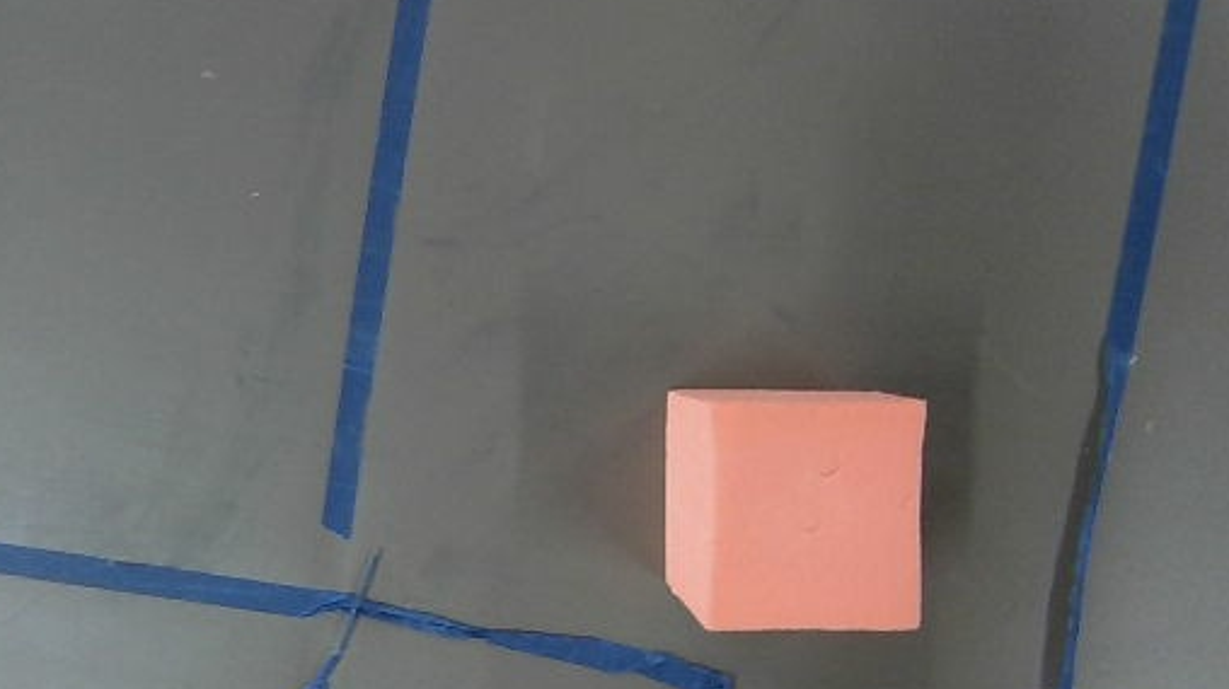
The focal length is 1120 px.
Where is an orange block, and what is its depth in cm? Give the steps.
Location: (792, 484)
Endpoints: (792, 626), (796, 391)
Size in pixels = sqrt((796 - 792)^2 + (626 - 391)^2) = 235 px
True size: about 6.3 cm
Distance = focal length * true size / size in pixels = 1120 * 6.3 / 235 = 30.0 cm
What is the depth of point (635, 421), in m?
0.36
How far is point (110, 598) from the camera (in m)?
0.36
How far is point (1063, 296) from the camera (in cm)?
35.3
